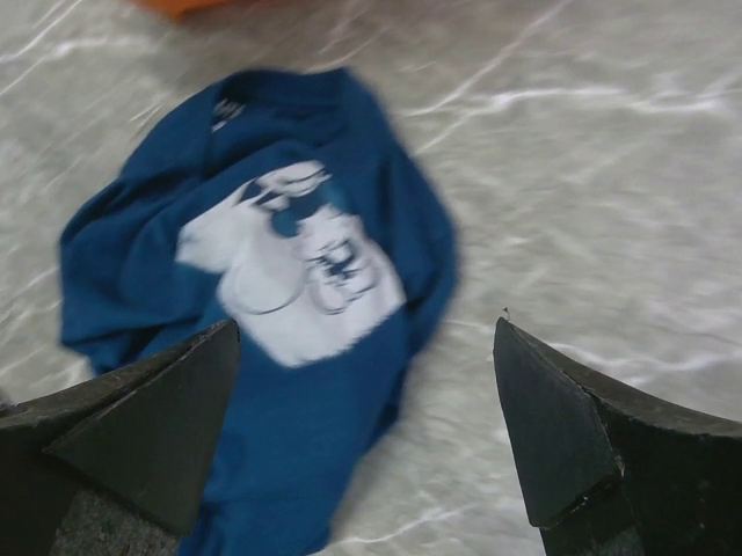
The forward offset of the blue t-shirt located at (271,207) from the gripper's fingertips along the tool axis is 0.127 meters.
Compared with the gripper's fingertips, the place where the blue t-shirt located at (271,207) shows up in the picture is higher.
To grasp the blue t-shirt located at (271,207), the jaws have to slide left.
